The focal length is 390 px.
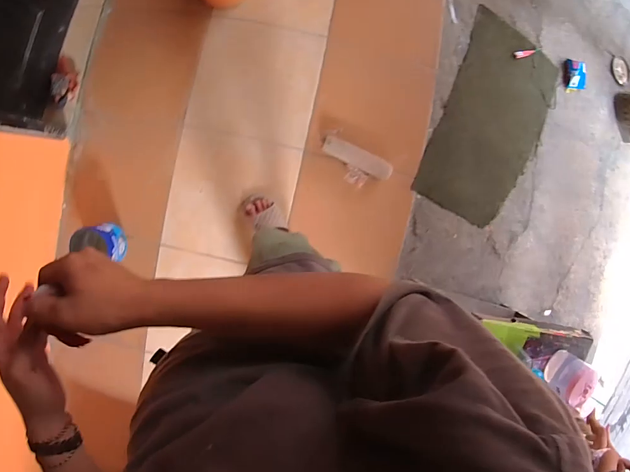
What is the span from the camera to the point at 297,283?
30.6 cm

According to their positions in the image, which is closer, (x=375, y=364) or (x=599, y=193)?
(x=375, y=364)

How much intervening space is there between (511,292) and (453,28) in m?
1.030

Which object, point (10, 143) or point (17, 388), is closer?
point (17, 388)

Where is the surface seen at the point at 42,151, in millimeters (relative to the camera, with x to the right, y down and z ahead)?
(-789, -259, 932)

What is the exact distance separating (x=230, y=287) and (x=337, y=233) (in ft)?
3.250

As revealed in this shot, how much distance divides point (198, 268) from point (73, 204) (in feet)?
1.634

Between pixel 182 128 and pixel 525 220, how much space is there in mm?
1317

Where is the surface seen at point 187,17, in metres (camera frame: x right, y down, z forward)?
(-0.422, -0.774, 1.166)

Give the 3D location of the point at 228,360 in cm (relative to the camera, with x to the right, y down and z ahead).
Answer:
(-6.9, 10.3, 30.6)

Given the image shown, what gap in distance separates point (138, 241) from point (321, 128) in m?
0.709

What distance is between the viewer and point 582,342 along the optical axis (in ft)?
3.292

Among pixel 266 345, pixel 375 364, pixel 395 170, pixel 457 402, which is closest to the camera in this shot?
pixel 457 402

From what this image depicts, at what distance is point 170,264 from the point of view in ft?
4.067

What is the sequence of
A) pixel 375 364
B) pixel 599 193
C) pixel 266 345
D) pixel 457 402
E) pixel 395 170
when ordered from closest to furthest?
1. pixel 457 402
2. pixel 375 364
3. pixel 266 345
4. pixel 395 170
5. pixel 599 193

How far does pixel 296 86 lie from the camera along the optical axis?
3.981 ft

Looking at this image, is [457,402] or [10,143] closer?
[457,402]

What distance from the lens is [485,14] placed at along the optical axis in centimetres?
127.0

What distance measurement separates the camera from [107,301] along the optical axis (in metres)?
0.265

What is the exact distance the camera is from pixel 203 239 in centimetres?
123.9

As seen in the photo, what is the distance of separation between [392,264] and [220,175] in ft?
2.122

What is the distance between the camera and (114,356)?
48.75 inches

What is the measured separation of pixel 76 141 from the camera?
45.32 inches
